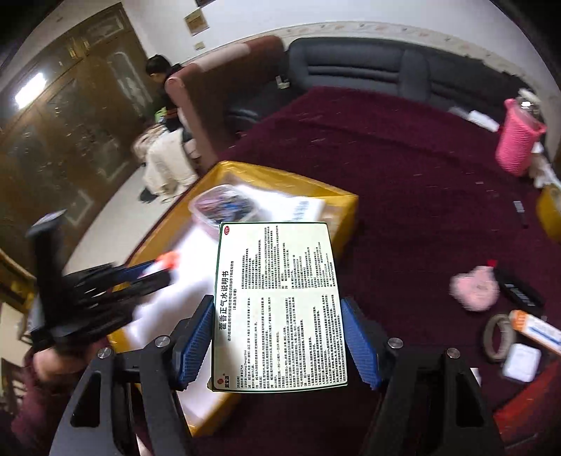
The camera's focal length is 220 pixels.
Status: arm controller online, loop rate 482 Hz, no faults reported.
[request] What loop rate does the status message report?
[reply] 482 Hz
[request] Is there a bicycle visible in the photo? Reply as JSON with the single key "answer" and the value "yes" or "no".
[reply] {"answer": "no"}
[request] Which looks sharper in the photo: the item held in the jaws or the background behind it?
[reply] The held item
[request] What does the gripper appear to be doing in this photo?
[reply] Holding a printed box over a container
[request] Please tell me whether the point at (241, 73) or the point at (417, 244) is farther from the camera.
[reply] the point at (241, 73)
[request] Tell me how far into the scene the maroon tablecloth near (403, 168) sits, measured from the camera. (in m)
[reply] 0.276m
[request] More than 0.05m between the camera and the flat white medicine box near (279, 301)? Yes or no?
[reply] yes
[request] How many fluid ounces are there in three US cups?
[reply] Three US cups contain 24 US fluid ounces.
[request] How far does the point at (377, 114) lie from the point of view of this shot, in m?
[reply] 0.372m
